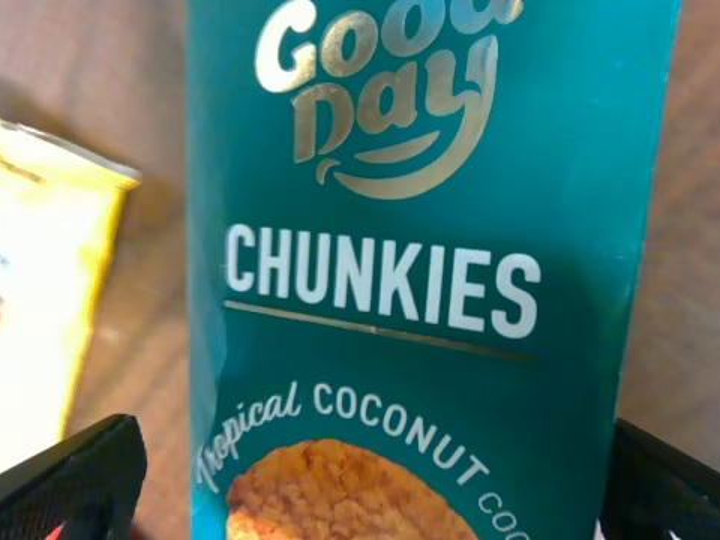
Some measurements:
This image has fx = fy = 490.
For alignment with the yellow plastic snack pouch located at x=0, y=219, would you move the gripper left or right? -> left
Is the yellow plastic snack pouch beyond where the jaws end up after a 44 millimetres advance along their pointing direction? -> yes
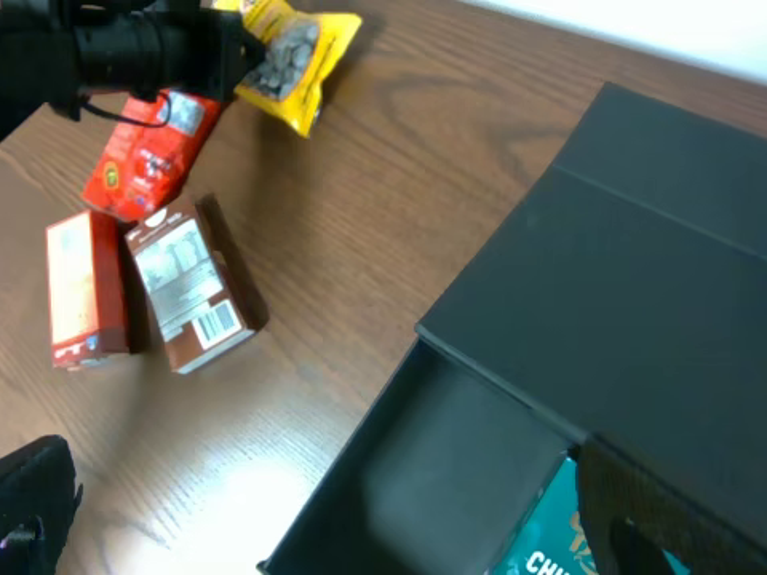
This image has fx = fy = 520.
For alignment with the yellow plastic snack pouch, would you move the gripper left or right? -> left
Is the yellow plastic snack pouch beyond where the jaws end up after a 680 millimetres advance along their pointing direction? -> no
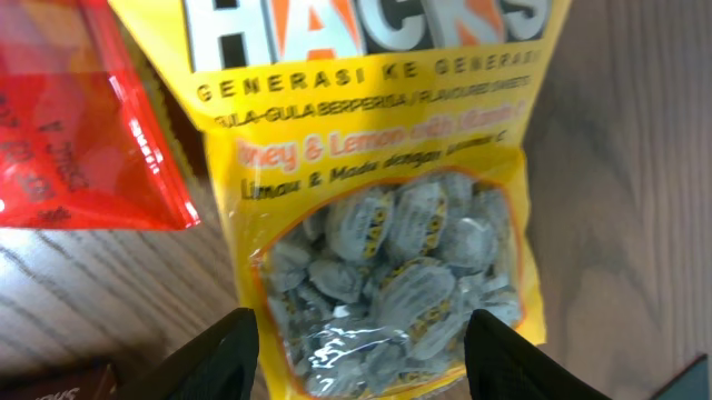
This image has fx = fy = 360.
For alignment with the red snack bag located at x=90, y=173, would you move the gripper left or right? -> left
